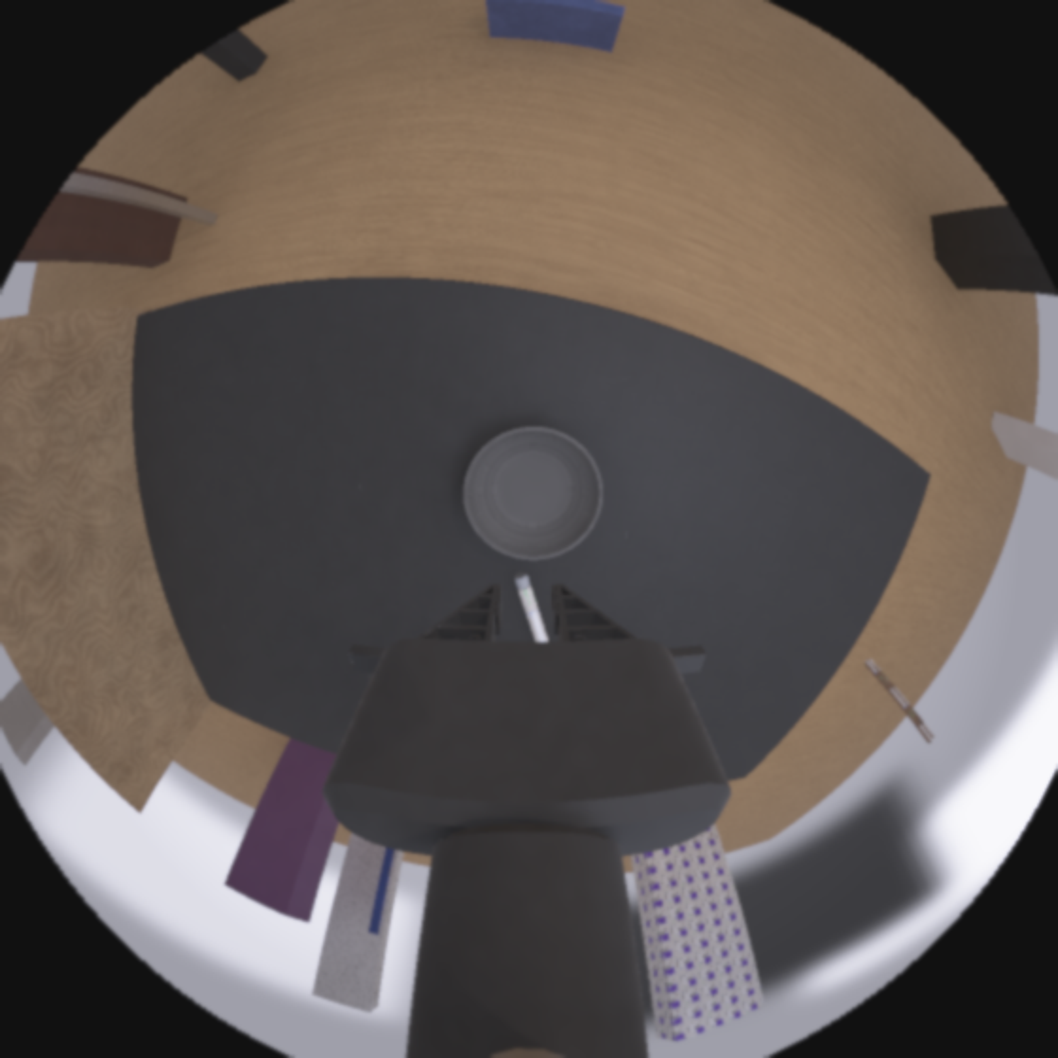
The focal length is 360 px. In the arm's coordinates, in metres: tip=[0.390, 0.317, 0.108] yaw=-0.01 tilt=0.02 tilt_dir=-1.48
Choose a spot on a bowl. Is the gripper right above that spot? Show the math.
Bowl: at (533, 494)
Spot straight below the gripper: (527, 485)
Gap right in the picture ≈ 0.006 m
Gap up in the picture ≈ -0.008 m
Picture right, in the arm's axes = (cos(yaw), sin(yaw)) = (cos(-0.01), sin(-0.01)) = (1.000, -0.010)
Picture up, in the arm's axes = (-sin(yaw), cos(yaw)) = (0.010, 1.000)
Move = gap right · picture right + gap up · picture up = 0.006 · (1.000, -0.010) + (-0.008) · (0.010, 1.000) = (0.006, -0.008) m
Target = tip + move = (0.390, 0.317) + (0.006, -0.008) = (0.396, 0.309) m
Distance to move = √(0.006² + (-0.008)²) = 0.010 m
Lined up (within 0.02 m)? 0.010 < 0.02, so yes
